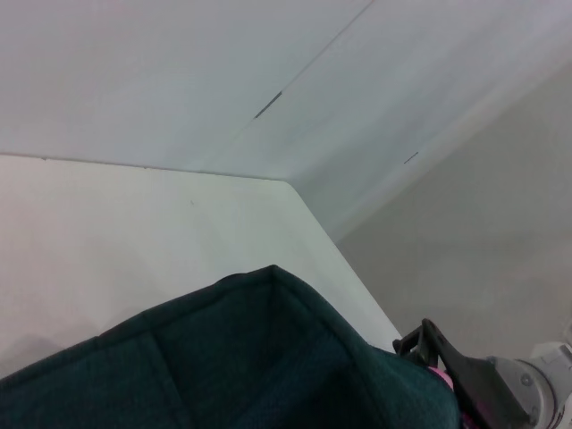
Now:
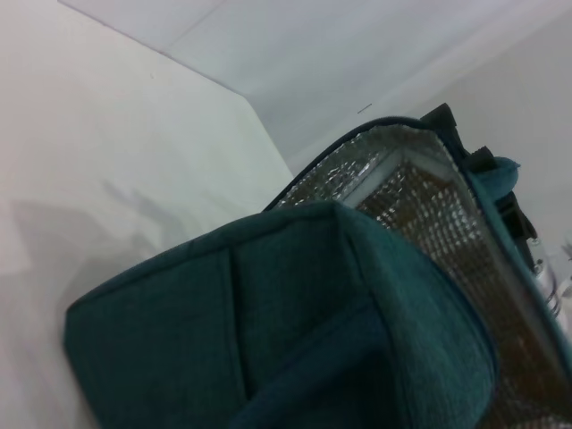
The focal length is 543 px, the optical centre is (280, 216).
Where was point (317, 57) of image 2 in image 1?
[349, 136]
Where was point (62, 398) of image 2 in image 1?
out of view
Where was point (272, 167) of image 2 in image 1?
[315, 250]
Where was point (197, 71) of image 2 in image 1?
[235, 175]
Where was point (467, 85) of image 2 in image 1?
[514, 119]
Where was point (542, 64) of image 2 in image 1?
out of view
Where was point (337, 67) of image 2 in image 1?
[371, 138]
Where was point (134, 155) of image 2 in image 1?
[175, 294]
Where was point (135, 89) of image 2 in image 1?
[175, 222]
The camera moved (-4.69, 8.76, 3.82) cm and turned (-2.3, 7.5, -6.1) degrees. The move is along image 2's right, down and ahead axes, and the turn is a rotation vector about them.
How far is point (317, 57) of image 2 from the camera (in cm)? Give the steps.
Same point in image 1: (349, 136)
Lens distortion: small
With the camera's turn undone = (349, 136) rotated by (2.3, -7.5, 6.1) degrees = (287, 118)
Disparity in y = 118 − 57 = 61 px
Pixels from centre = 118 − 216 = -98 px
Depth = (focal length × move down − pixels from centre × move ahead) / disparity = (543 × 8.76 − (-98) × 3.82) / 61 = (4756.68 − (-374.36)) / 61 = 5131.04 / 61 = 84.1 cm
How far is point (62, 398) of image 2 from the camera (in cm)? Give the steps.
Same point in image 1: out of view, so can't triangulate
Estimated depth ≈ 25.3 cm
